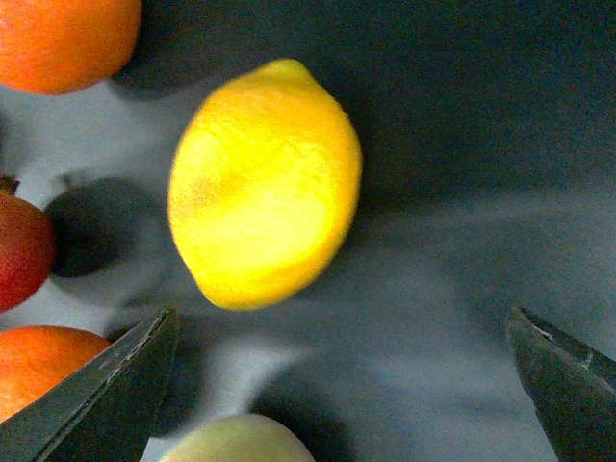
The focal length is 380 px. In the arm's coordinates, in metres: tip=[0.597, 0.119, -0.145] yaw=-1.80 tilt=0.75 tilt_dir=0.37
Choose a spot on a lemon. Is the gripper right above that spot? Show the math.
Lemon: at (265, 183)
Where the gripper would land: (394, 303)
Gap right in the image ~ -0.023 m
Gap up in the image ~ 0.039 m
Image right, in the arm's axes = (cos(yaw), sin(yaw)) = (cos(-1.80), sin(-1.80)) = (-0.227, -0.974)
Image up, in the arm's axes = (-sin(yaw), cos(yaw)) = (0.974, -0.227)
Move = gap right * image right + gap up * image up = -0.023 * (-0.227, -0.974) + 0.039 * (0.974, -0.227) = (0.043, 0.014) m
Goal = tip + move = (0.597, 0.119) + (0.043, 0.014) = (0.640, 0.133) m
Distance to move = sqrt(0.043**2 + 0.014**2) = 0.045 m
Lined up (within 0.02 m)? 0.045 >= 0.02, so no
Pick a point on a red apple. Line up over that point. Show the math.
Red apple: at (19, 245)
Where the gripper would land: (394, 303)
Gap right in the image ~ -0.172 m
Gap up in the image ~ 0.021 m
Image right, in the arm's axes = (cos(yaw), sin(yaw)) = (cos(-1.80), sin(-1.80)) = (-0.227, -0.974)
Image up, in the arm's axes = (-sin(yaw), cos(yaw)) = (0.974, -0.227)
Move = gap right * image right + gap up * image up = -0.172 * (-0.227, -0.974) + 0.021 * (0.974, -0.227) = (0.059, 0.163) m
Goal = tip + move = (0.597, 0.119) + (0.059, 0.163) = (0.656, 0.282) m
Distance to move = sqrt(0.059**2 + 0.163**2) = 0.173 m
Lined up before moving (within 0.02 m)? 0.173 >= 0.02, so no
